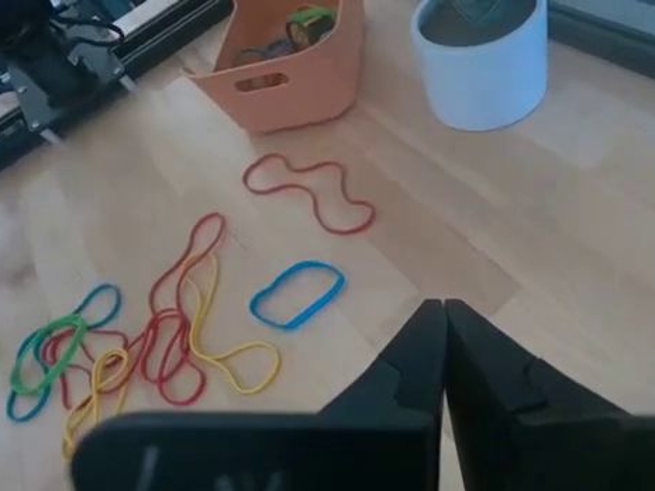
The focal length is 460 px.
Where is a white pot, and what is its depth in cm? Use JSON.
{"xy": [483, 64], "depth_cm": 30.5}
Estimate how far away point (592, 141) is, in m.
0.328
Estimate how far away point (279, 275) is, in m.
0.339
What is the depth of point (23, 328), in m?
0.380
